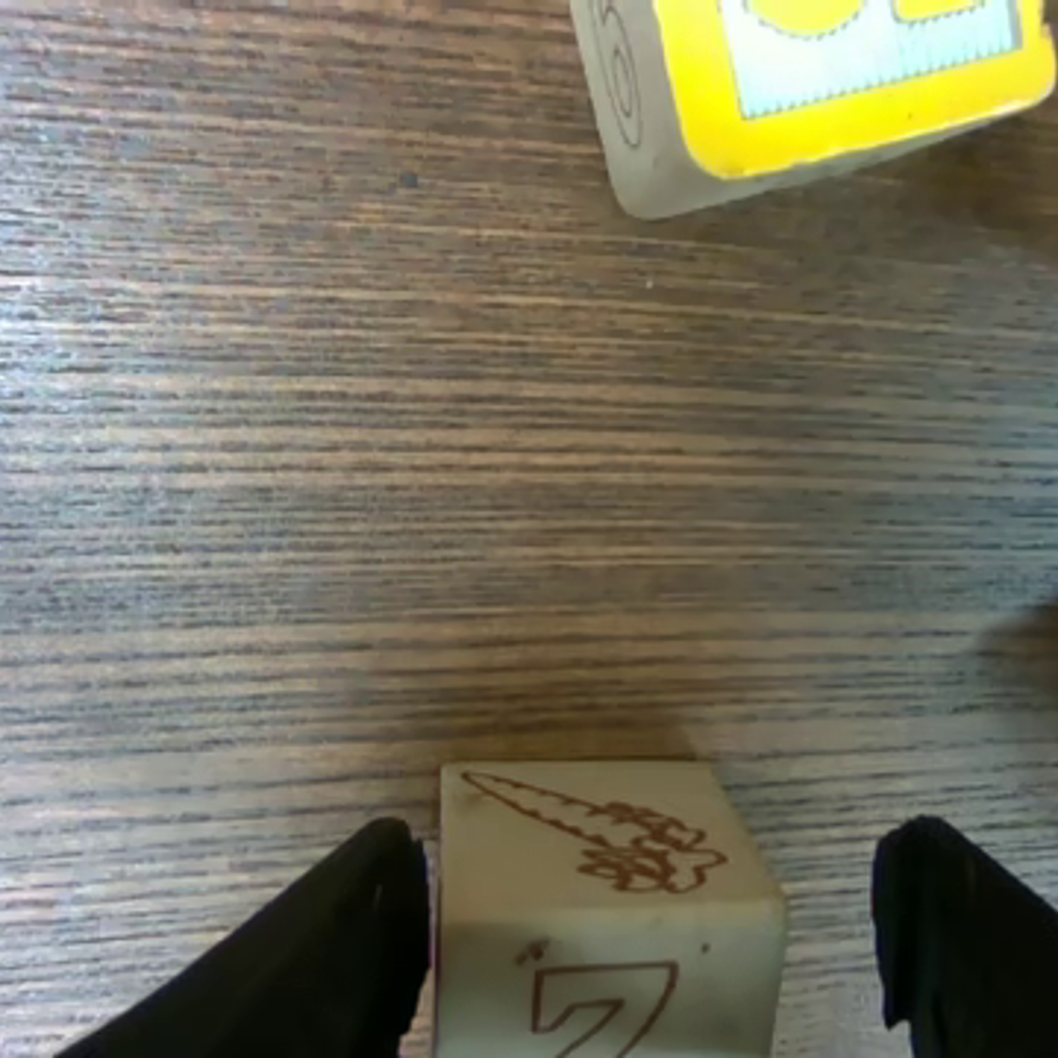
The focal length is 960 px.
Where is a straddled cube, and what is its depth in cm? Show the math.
Position in the image: (601, 944)
Edge pixels: (436, 909), (783, 909)
Span in pixels = 783 - 436 = 347 px
Actual span: about 2.9 cm
Distance from the camera = focal length * actual span / span in pixels = 960 * 2.9 / 347 = 8.0 cm
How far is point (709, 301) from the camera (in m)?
0.102
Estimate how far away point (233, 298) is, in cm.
9.3
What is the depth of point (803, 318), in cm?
10.5
